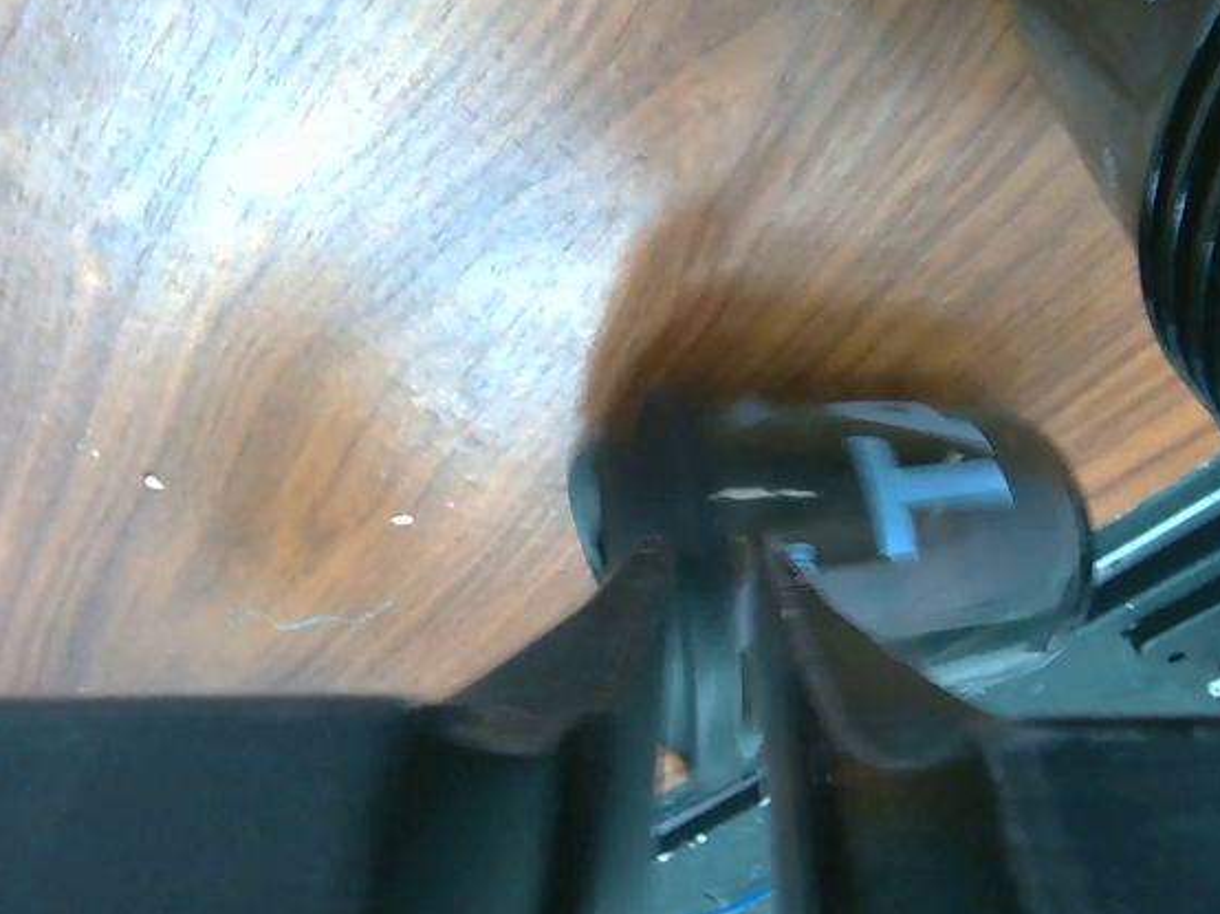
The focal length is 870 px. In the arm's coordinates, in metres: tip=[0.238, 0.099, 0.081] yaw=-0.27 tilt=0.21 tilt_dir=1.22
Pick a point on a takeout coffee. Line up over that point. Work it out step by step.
Takeout coffee: at (932, 527)
Spot straight below the gripper: (708, 405)
Error right in the picture ≈ 0.045 m
Error up in the picture ≈ -0.013 m
Picture right, in the arm's axes = (cos(yaw), sin(yaw)) = (cos(-0.27), sin(-0.27)) = (0.964, -0.267)
Picture up, in the arm's axes = (-sin(yaw), cos(yaw)) = (0.267, 0.964)
Move = error right · picture right + error up · picture up = 0.045 · (0.964, -0.267) + (-0.013) · (0.267, 0.964) = (0.040, -0.025) m
New position = tip + move = (0.238, 0.099) + (0.040, -0.025) = (0.278, 0.074) m
Length of the move = √(0.040² + (-0.025)²) = 0.047 m
Lined up to begin with (within 0.02 m)? 0.047 ≥ 0.02, so no
